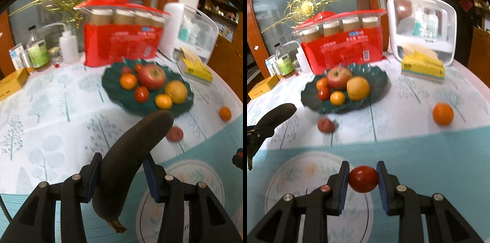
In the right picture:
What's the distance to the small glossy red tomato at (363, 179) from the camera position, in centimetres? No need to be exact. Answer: Close to 9 cm.
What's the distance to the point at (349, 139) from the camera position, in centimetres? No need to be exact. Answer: Close to 22 cm.
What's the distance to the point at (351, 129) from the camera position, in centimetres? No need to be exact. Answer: Close to 24 cm.
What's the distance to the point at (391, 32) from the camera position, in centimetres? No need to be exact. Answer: Close to 37 cm.
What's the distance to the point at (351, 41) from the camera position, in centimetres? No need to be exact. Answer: Close to 36 cm.
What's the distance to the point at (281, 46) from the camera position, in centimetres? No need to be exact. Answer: Close to 40 cm.
